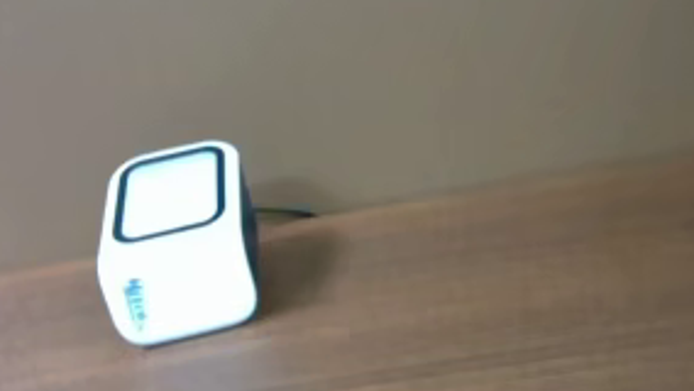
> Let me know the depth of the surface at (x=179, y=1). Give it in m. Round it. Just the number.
0.60
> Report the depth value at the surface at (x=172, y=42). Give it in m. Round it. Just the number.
0.62
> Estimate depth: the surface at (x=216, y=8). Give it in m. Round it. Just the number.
0.60
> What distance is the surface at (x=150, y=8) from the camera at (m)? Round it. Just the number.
0.61
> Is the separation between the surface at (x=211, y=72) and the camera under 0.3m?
No.
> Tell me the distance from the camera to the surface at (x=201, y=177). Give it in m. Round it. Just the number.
0.56
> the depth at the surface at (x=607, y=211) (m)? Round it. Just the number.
0.54
